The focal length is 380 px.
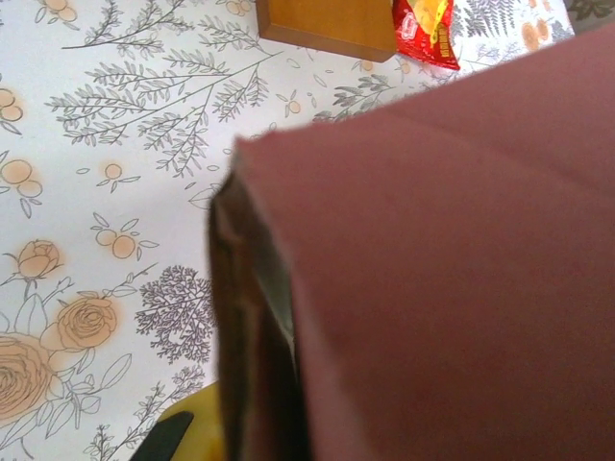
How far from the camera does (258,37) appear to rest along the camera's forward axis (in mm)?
264

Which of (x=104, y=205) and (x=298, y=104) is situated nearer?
(x=104, y=205)

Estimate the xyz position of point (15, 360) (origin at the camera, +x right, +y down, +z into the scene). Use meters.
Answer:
(-0.141, 0.062, 0.177)

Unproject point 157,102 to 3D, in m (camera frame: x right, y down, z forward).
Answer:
(-0.092, -0.077, 0.223)

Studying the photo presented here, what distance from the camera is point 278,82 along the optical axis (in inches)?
10.61

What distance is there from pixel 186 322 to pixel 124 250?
55 millimetres

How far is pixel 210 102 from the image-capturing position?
241mm

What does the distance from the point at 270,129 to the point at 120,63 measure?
0.322 feet

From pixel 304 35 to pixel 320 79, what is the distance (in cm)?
3.4

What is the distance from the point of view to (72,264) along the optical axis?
0.193 metres

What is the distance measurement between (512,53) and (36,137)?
49.3 centimetres

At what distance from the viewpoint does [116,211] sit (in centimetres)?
20.6

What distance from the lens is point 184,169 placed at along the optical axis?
0.229 metres

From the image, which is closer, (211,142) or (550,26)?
(211,142)

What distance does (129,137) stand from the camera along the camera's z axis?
213mm

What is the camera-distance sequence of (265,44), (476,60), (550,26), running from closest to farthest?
(265,44) → (476,60) → (550,26)

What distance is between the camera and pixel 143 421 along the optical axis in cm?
20.4
